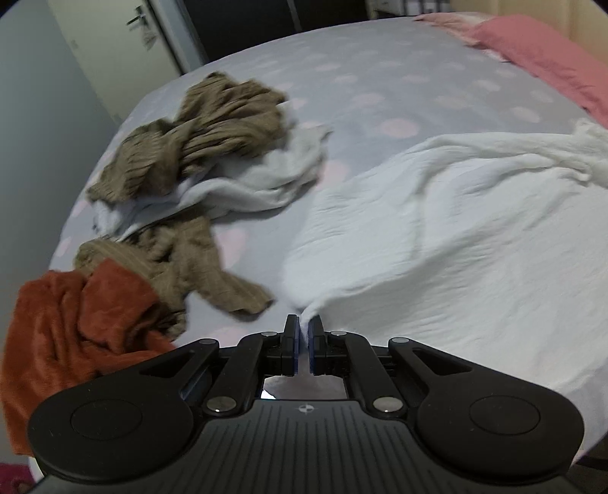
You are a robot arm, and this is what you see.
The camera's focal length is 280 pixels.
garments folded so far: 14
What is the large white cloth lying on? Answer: The large white cloth is lying on a bed with a grey spotted cover.
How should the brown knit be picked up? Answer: Pinch a thick fold and lift gently so the knit doesn't snag or stretch.
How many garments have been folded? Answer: 14 garments
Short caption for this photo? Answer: Gripper over laundry on a bed
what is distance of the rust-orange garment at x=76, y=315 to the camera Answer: ~26.5 cm
